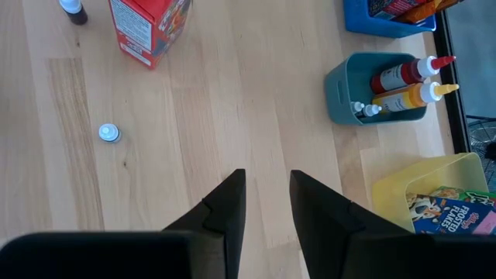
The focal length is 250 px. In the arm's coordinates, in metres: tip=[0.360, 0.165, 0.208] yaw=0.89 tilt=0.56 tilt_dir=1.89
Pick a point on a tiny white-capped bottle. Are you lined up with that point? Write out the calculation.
Tiny white-capped bottle: at (109, 132)
Going straight down, the gripper lands at: (199, 170)
Offset right in the image ≈ -0.096 m
Offset up in the image ≈ 0.039 m
Image right, in the arm's axes = (cos(yaw), sin(yaw)) = (cos(0.89), sin(0.89)) = (0.629, 0.777)
Image up, in the arm's axes = (-sin(yaw), cos(yaw)) = (-0.777, 0.629)
Move = offset right * image right + offset up * image up = -0.096 * (0.629, 0.777) + 0.039 * (-0.777, 0.629) = (-0.091, -0.050) m
Goal = tip + move = (0.360, 0.165) + (-0.091, -0.050) = (0.269, 0.115) m
Distance to move = sqrt((-0.091)^2 + (-0.050)^2) = 0.104 m
Lined up (within 0.02 m)? 0.104 >= 0.02, so no
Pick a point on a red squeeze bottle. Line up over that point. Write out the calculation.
Red squeeze bottle: at (411, 73)
Going straight down, the gripper lands at: (199, 170)
Offset right in the image ≈ 0.293 m
Offset up in the image ≈ 0.140 m
Image right, in the arm's axes = (cos(yaw), sin(yaw)) = (cos(0.89), sin(0.89)) = (0.629, 0.777)
Image up, in the arm's axes = (-sin(yaw), cos(yaw)) = (-0.777, 0.629)
Move = offset right * image right + offset up * image up = 0.293 * (0.629, 0.777) + 0.140 * (-0.777, 0.629) = (0.076, 0.316) m
Goal = tip + move = (0.360, 0.165) + (0.076, 0.316) = (0.436, 0.481) m
Distance to move = sqrt(0.076^2 + 0.316^2) = 0.325 m
Lined up before the move (within 0.02 m)? 0.325 >= 0.02, so no
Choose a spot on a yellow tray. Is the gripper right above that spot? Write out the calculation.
Yellow tray: at (422, 173)
Going straight down, the gripper lands at: (199, 170)
Offset right in the image ≈ 0.331 m
Offset up in the image ≈ -0.007 m
Image right, in the arm's axes = (cos(yaw), sin(yaw)) = (cos(0.89), sin(0.89)) = (0.629, 0.777)
Image up, in the arm's axes = (-sin(yaw), cos(yaw)) = (-0.777, 0.629)
Move = offset right * image right + offset up * image up = 0.331 * (0.629, 0.777) + (-0.007) * (-0.777, 0.629) = (0.214, 0.253) m
Goal = tip + move = (0.360, 0.165) + (0.214, 0.253) = (0.574, 0.418) m
Distance to move = sqrt(0.214^2 + 0.253^2) = 0.331 m
Lined up (within 0.02 m)? 0.331 >= 0.02, so no
